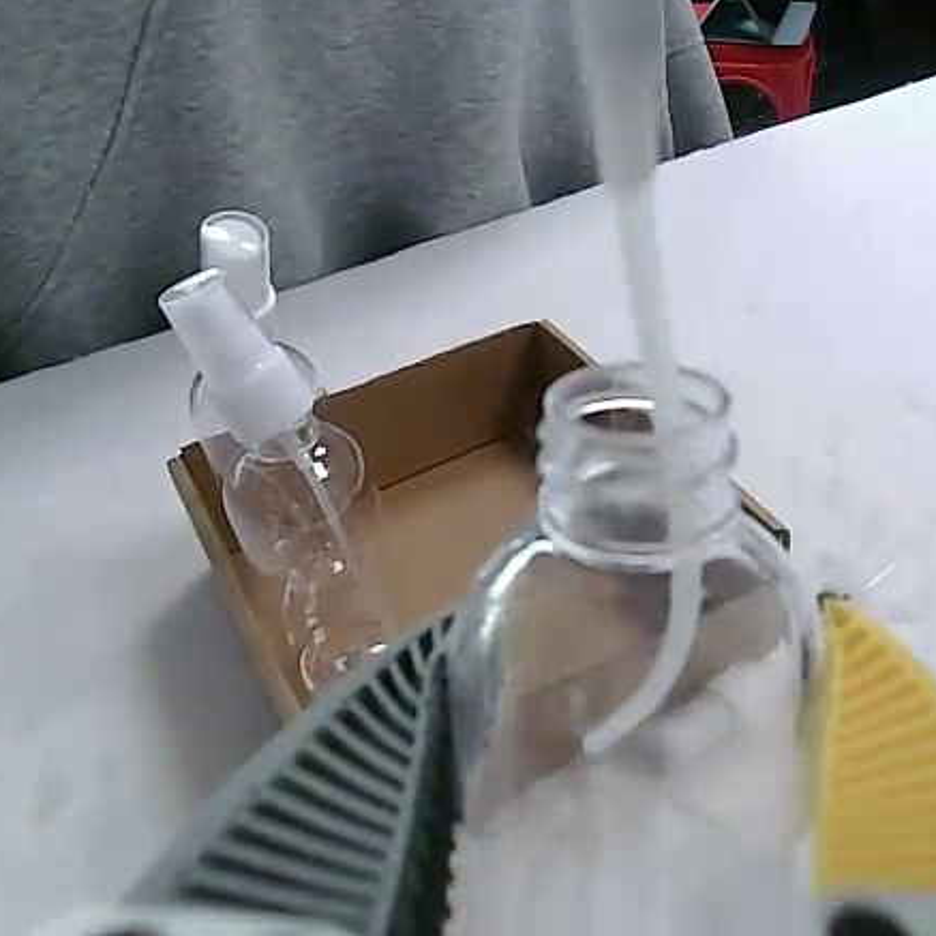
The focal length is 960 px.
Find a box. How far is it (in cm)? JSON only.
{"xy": [444, 427], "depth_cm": 39.8}
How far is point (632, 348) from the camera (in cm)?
47.0
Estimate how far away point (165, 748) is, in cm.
30.9
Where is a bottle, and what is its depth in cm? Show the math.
Position in the image: (296, 491)
Opposite edges: (224, 492), (358, 447)
Apparent size = sqrt((358 - 224)^2 + (492 - 447)^2) = 141 px
Physical size ≈ 4.0 cm
Distance from the camera = focal length * physical size / apparent size = 960 * 4.0 / 141 = 27.2 cm
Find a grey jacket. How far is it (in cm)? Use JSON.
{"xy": [136, 69], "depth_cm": 43.3}
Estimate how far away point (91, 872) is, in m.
0.278
